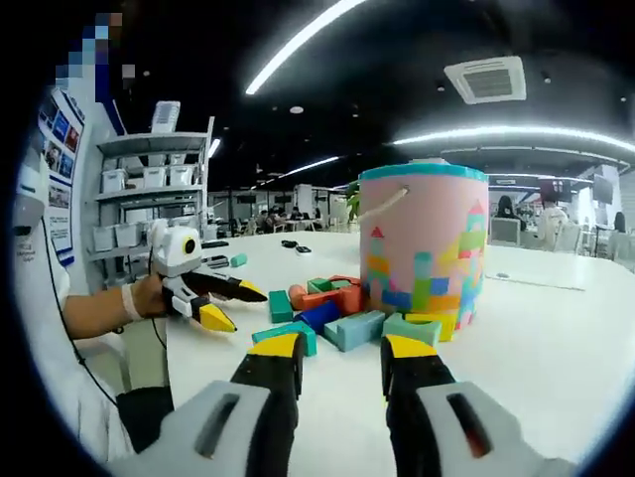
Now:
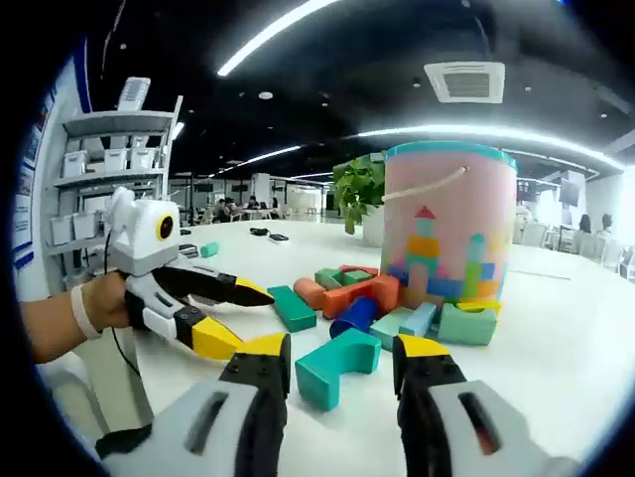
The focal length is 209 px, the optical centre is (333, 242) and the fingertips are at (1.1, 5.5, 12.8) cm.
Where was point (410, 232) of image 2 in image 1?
[368, 249]
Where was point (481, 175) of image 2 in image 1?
[425, 194]
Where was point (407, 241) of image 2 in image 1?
[367, 258]
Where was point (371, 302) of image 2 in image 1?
[333, 306]
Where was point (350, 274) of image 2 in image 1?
[334, 283]
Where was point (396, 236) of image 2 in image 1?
[363, 252]
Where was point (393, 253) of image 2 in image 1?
[363, 267]
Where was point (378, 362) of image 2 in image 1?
[316, 349]
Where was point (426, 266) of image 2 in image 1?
[380, 280]
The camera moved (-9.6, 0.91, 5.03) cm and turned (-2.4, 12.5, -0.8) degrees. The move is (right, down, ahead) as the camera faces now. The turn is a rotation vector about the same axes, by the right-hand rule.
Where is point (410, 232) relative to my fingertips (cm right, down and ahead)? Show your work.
In image 1: (368, 249)
Lens distortion: small
Without the rotation = (368, 249) rotated by (2.4, -12.5, 0.8) degrees = (322, 240)
Parallax in x = 322 - 410 = -88 px
Pixels from centre = 322 - 333 = -11 px
Depth = (focal length · move right - pixels from centre · move ahead) / parallax = (209 · (-9.6) - (-11) · 5.03) / (-88) = (-2006.4 - (-55.33)) / (-88) = -1951.07 / (-88) = 22.2 cm
Right of the camera ≈ 8.6 cm
Down from the camera ≈ -1.1 cm
From the fingertips = (right, down, depth) - fingertips = (8.6, -1.1, 22.2) - (1.1, 5.5, 12.8) = (7.5, -6.6, 9.4) cm
Between the fingers? no
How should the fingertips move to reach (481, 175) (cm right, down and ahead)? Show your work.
In image 1: (425, 194)
Lens distortion: too large to triangulate
Depth by eye ≈ 16.2 cm
Right of the camera ≈ 14.8 cm
Down from the camera ≈ -6.7 cm
From the fingertips = (right, down, depth) - fingertips = (14.8, -6.7, 16.2) - (1.1, 5.5, 12.8) = (13.7, -12.2, 3.4) cm
Between the fingers? no
